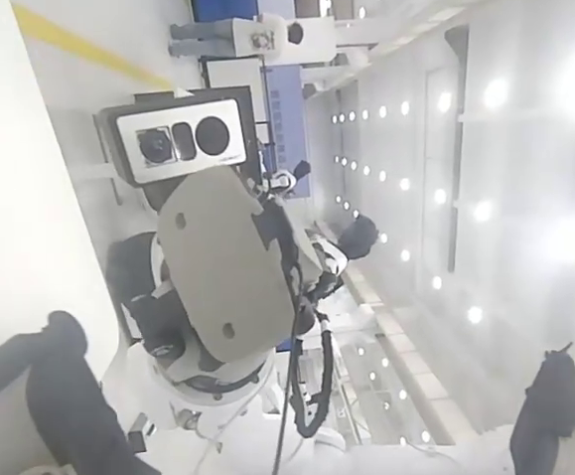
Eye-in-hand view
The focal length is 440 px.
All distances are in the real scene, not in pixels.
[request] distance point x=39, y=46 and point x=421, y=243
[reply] 19.6 feet
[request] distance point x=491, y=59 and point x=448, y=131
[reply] 3.6 feet
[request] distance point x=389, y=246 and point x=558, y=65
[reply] 11.7 feet
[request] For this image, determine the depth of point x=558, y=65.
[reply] About 15.5 feet.
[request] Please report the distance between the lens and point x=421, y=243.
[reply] The camera is 23.8 feet from point x=421, y=243.
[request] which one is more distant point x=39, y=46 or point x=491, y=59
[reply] Point x=491, y=59, I'd say.
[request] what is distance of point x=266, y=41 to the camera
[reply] That's 20.8 feet.
